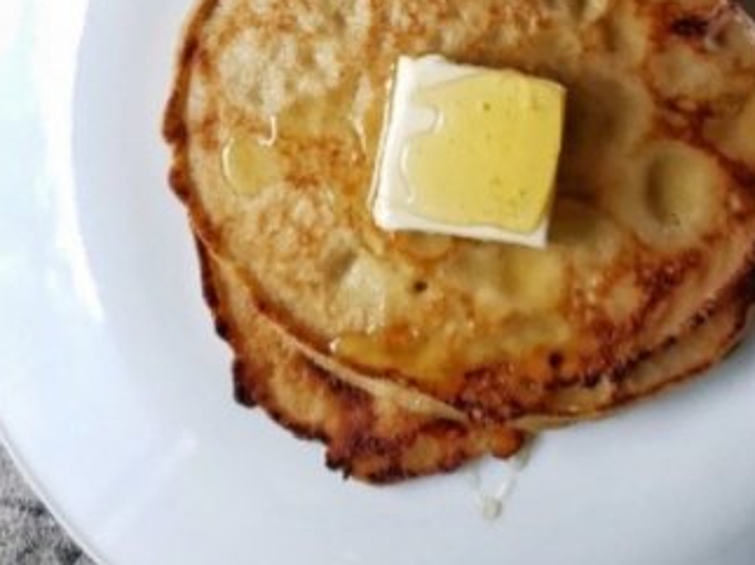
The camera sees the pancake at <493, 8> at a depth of 547 mm.
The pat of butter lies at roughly 527 mm from the camera.
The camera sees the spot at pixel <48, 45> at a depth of 563 mm.
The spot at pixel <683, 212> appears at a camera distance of 542 mm.
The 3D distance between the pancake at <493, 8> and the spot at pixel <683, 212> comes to 60 mm.
